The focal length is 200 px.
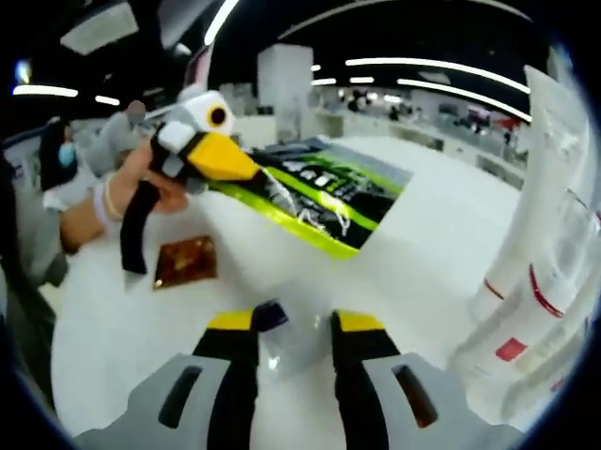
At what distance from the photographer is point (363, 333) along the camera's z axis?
0.080m

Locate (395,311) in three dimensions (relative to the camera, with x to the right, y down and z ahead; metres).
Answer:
(0.068, 0.060, 0.118)

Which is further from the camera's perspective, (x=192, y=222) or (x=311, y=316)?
(x=192, y=222)

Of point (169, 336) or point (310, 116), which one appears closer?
point (169, 336)

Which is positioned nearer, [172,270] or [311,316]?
[311,316]

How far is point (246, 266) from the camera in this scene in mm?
159

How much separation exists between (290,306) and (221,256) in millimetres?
80

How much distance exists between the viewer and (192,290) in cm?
13.5

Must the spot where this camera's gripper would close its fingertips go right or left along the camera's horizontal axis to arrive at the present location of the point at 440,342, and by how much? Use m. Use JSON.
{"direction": "right", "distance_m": 0.084}

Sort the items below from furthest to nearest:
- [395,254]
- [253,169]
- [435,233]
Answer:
[435,233] → [395,254] → [253,169]

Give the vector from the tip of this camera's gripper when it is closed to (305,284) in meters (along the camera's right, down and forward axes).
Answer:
(-0.005, -0.011, 0.015)

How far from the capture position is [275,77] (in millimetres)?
3294

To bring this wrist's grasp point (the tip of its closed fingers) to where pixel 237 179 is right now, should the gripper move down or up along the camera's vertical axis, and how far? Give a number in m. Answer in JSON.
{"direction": "up", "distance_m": 0.083}

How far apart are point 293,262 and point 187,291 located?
0.295 ft

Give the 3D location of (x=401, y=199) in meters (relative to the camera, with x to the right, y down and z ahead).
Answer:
(0.150, -0.038, 0.261)

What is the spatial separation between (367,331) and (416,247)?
0.421ft

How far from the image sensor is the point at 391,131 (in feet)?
7.126

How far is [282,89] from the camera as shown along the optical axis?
3.463 metres

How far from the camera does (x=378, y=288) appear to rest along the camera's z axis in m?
0.137

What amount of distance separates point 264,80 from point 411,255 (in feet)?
15.596

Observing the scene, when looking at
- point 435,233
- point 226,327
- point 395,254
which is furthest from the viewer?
point 435,233

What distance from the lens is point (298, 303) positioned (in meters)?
0.129

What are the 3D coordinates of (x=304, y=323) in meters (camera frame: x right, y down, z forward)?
(0.004, 0.062, 0.115)

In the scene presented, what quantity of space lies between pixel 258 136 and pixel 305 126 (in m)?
1.590

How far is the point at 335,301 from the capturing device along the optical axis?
0.130 m

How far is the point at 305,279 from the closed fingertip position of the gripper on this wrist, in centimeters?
2.5

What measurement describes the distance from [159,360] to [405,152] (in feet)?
2.346
